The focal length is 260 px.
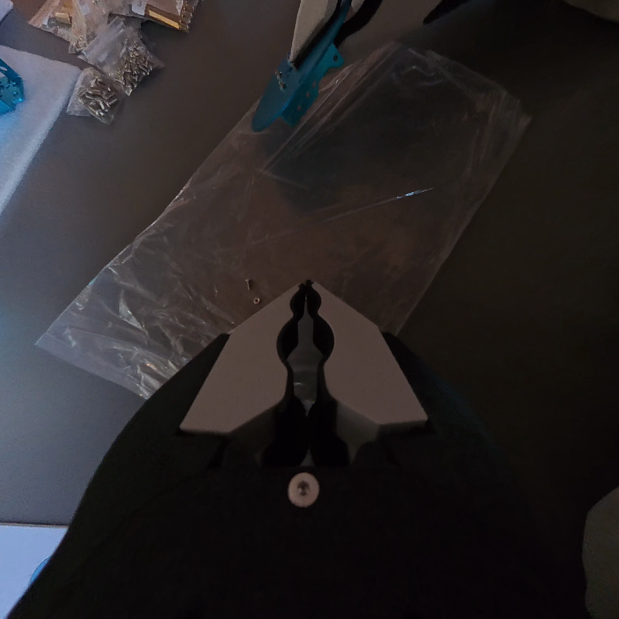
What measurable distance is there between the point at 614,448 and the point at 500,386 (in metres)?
0.06

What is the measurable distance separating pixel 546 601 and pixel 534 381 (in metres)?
0.14

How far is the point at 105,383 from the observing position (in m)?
0.17

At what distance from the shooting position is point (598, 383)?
0.14 meters

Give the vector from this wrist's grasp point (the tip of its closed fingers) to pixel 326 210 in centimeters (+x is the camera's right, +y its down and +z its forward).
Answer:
(1.1, -5.3, 2.3)

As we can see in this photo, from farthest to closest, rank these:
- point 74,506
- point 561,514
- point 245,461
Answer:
point 74,506, point 561,514, point 245,461

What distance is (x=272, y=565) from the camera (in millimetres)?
41

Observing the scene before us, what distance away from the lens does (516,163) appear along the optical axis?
0.17 m

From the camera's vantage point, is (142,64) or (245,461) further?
(142,64)

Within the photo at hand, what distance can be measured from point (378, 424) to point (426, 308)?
4.41 inches

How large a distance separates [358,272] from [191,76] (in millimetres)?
208

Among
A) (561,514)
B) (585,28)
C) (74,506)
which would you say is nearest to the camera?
(561,514)

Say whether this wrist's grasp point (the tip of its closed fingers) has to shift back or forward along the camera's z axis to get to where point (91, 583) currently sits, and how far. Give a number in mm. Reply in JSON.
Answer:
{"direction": "back", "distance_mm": 114}

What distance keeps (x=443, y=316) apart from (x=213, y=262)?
0.15 m

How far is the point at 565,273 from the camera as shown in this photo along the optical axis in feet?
0.51

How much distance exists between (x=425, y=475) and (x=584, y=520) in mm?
158

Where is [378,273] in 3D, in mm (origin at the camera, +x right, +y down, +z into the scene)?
(44, -23, 165)

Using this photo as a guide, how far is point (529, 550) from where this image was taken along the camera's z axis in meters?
0.04

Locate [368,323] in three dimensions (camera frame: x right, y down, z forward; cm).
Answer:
(2.3, 0.5, 10.2)

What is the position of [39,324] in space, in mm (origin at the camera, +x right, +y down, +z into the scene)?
(-189, 11, 182)

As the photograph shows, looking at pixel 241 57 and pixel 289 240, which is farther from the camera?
pixel 241 57

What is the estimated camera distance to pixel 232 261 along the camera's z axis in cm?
17.6

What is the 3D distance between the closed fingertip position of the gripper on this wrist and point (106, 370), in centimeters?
14.5

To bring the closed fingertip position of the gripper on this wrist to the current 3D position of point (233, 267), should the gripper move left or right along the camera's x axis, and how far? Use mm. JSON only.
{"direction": "left", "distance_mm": 51}

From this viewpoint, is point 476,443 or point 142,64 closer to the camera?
point 476,443

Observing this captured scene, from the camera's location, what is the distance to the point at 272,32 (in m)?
0.21

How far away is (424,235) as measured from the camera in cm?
16.6
